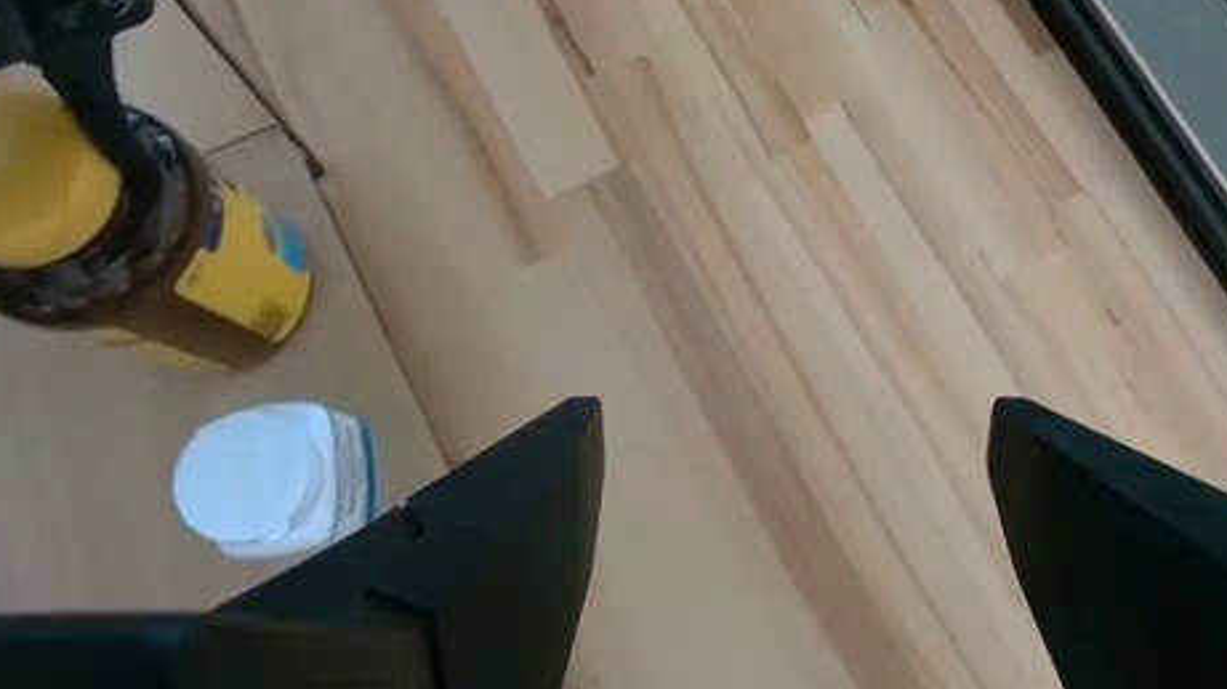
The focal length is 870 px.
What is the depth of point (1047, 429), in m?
0.09
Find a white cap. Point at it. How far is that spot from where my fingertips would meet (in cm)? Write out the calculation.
Where the fingertips would meet: at (811, 429), depth ~ 10.9 cm
White cap: at (248, 466), depth ~ 26.6 cm
Ahead = object depth - fingertip depth = 26.6 - 10.9 = 15.7 cm
Right of the fingertips ~ -15.8 cm
Down from the fingertips ~ 3.9 cm
Straight-line distance = sqrt(ahead**2 + right**2 + down**2) = sqrt(15.7**2 + (-15.8)**2 + 3.9**2) = 22.6 cm
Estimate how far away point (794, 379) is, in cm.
42.4
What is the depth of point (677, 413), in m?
0.41
